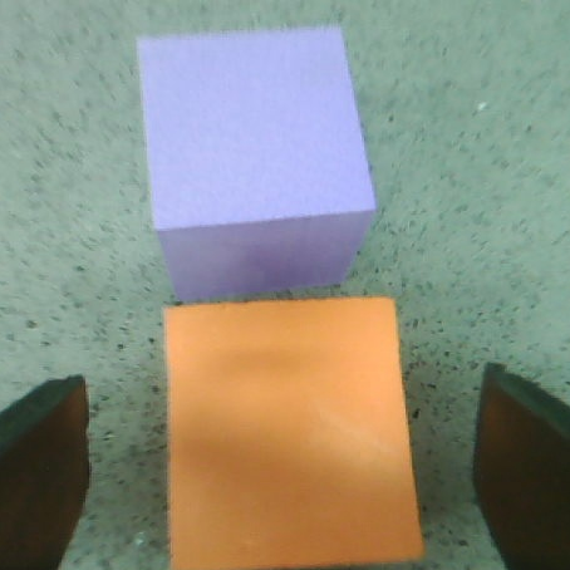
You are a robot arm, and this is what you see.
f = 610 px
Q: Before the grasp: does the purple cube @ (251,156) fit within a 3 in grip aperture? Return a boolean.
A: true
Q: The length of the purple cube @ (251,156) is what? Use a full sentence.
A: The length of the purple cube @ (251,156) is about 3.3 in.
Q: Distance of the purple cube @ (251,156) from the lens? Use a full sentence.
A: Along the camera's viewing axis, the purple cube @ (251,156) is 6.7 in out.
Q: Estimate depth: the orange cube @ (286,432). Use a full sentence.
A: Along the camera's viewing axis, the orange cube @ (286,432) is 5.7 in out.
